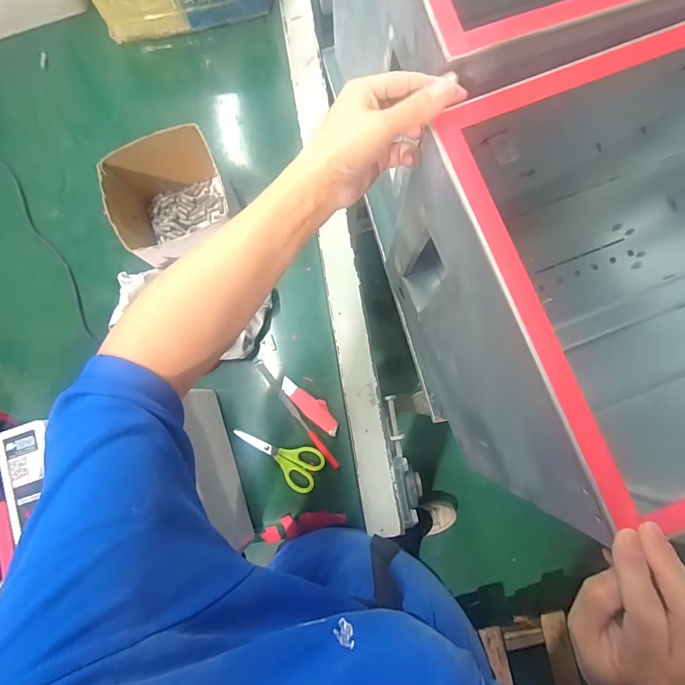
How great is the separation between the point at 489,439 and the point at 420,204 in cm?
23.6

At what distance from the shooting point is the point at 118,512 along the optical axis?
0.685 ft

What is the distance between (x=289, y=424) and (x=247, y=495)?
0.11 metres

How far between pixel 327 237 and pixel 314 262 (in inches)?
1.54

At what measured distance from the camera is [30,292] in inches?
23.33

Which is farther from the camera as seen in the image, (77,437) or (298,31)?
(298,31)

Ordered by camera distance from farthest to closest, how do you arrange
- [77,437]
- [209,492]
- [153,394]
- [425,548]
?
[425,548] > [209,492] > [153,394] > [77,437]

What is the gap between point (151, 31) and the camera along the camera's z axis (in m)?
0.65

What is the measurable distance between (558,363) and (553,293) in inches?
14.37

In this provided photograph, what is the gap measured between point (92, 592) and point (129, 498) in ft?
0.15

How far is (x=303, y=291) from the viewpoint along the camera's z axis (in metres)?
0.58

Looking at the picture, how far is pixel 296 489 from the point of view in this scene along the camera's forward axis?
53.6 centimetres

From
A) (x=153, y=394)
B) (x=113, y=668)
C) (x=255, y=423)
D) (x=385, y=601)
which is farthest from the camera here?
(x=255, y=423)

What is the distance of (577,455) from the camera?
246 millimetres

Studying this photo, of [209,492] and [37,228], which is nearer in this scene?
[209,492]

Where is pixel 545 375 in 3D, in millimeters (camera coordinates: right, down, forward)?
(127, 21, 252)

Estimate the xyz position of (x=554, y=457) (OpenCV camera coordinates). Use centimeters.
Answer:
(14.7, 8.0, 27.8)

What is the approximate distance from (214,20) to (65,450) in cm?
70.6

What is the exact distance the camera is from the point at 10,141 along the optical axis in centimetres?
63.7

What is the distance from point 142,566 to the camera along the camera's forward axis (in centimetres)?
20.1

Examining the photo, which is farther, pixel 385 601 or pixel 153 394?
pixel 385 601

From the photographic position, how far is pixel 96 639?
6.53 inches

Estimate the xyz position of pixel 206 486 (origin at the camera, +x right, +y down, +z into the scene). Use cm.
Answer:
(-15.7, 16.8, 46.8)
